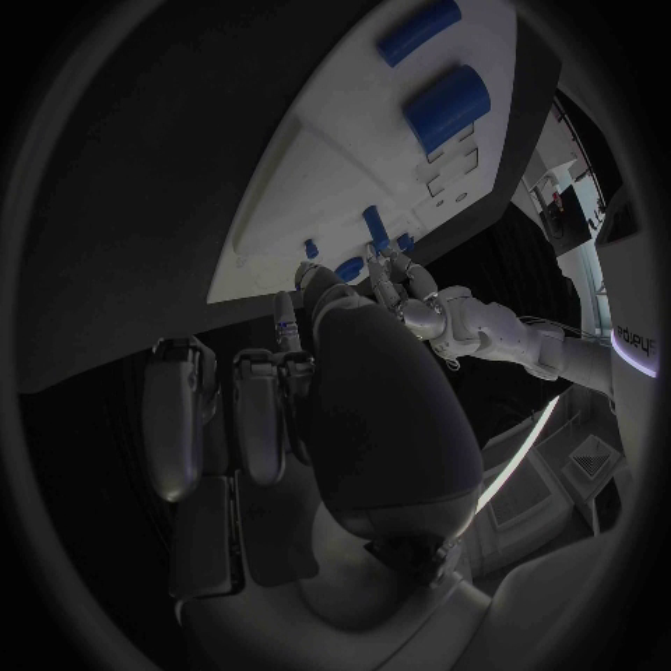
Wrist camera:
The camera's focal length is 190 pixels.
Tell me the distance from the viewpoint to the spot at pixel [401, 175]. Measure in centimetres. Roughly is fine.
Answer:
17 cm.
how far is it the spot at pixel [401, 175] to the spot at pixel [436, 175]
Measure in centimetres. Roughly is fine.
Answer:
My estimate is 4 cm.
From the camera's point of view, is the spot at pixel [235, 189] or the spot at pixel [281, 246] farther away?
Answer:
The spot at pixel [281, 246] sits farther back.
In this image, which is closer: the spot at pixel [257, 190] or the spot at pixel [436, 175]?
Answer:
the spot at pixel [257, 190]
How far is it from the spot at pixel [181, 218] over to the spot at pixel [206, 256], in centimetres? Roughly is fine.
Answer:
Roughly 5 cm.
